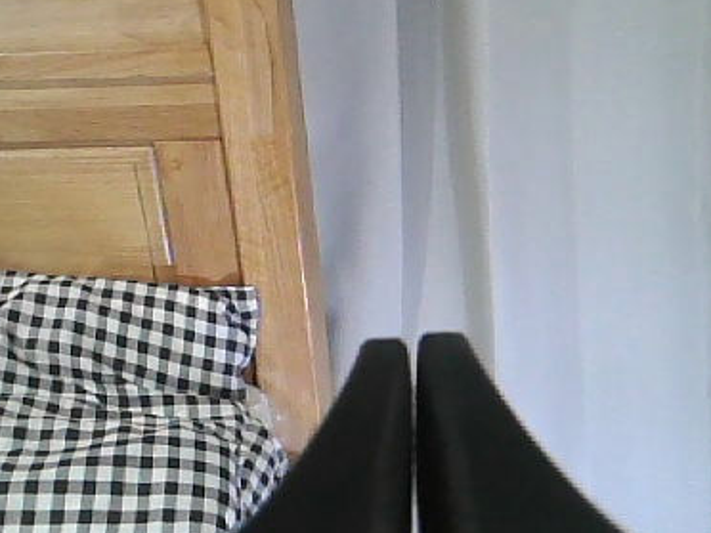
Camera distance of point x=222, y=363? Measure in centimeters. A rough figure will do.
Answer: I'd say 84 cm.
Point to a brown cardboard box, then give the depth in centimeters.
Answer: I don't see a brown cardboard box.
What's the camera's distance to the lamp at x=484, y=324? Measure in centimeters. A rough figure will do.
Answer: I can't find the lamp in this picture.
